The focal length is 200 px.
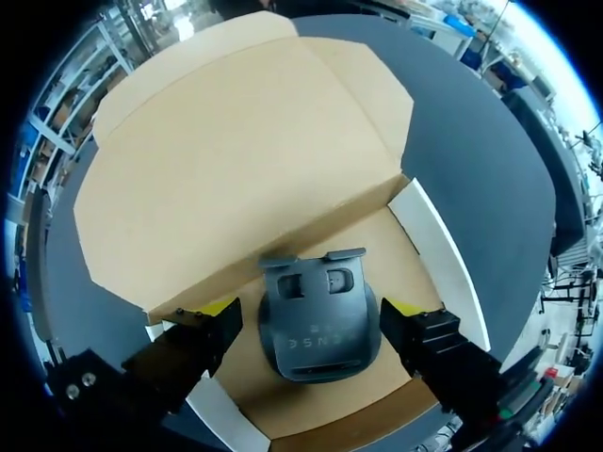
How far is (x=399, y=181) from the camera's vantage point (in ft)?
0.397

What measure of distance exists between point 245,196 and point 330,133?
6.1 cm

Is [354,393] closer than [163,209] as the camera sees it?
No

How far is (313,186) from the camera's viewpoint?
107mm

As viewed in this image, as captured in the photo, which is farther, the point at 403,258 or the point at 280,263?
the point at 403,258

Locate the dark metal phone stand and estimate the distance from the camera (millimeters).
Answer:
(318, 320), 105 millimeters

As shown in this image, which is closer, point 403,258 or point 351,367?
point 351,367

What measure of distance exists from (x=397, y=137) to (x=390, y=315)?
11.1cm

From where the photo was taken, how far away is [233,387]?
114mm

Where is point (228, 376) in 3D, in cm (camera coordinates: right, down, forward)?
(-6.5, 11.3, 11.7)

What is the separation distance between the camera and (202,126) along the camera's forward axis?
0.096 metres

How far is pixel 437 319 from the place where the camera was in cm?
6.4

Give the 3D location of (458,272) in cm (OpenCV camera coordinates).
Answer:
(9.7, 2.6, 10.2)

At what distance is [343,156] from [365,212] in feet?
0.144

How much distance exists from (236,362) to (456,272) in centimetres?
17.1

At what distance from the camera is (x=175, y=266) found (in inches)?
3.78

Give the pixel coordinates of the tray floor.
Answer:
[311,415]

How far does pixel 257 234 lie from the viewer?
0.341ft

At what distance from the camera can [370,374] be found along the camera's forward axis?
4.66 inches
